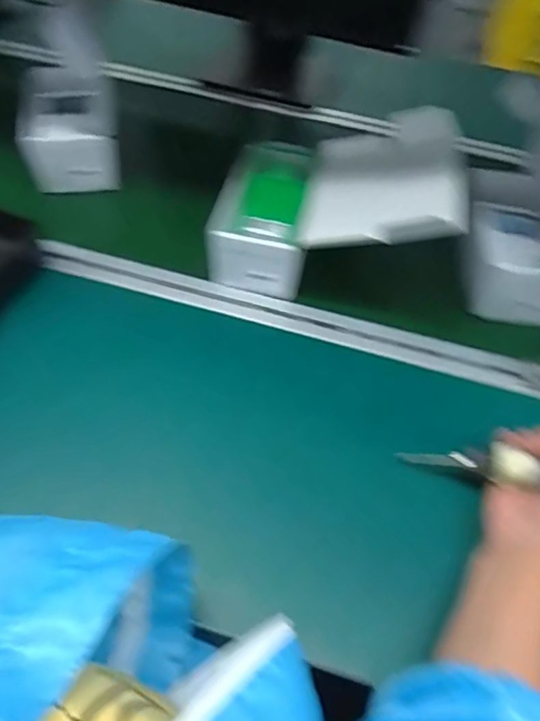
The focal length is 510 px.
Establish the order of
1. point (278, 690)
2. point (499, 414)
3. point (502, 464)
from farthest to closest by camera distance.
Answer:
point (499, 414)
point (502, 464)
point (278, 690)

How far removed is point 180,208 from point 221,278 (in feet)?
1.186

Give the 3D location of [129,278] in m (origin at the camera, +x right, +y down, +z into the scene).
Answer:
(-0.158, -0.092, 0.577)

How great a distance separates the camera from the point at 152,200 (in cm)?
85.3

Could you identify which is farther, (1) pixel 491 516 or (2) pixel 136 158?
(2) pixel 136 158

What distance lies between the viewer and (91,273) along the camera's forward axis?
58.1 cm

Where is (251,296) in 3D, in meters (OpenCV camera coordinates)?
(-0.021, -0.070, 0.567)

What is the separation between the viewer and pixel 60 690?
228 millimetres

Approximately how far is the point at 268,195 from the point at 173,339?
20.1 centimetres

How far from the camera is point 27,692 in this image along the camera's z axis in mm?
223

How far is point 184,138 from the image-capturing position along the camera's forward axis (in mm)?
797

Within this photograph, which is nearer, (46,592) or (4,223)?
(46,592)

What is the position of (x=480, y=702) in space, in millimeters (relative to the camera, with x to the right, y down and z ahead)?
(117, 190, 287)

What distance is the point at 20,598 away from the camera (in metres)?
0.254

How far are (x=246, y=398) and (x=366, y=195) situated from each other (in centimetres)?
25.0

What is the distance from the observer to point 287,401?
54.7cm

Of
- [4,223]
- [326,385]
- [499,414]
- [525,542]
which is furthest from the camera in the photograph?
[4,223]

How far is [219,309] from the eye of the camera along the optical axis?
55.6cm

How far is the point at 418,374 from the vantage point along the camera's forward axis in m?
0.520

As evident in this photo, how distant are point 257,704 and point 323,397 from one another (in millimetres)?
327

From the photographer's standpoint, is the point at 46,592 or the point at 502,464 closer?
the point at 46,592

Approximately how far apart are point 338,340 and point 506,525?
0.773ft

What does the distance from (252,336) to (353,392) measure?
12.3 centimetres
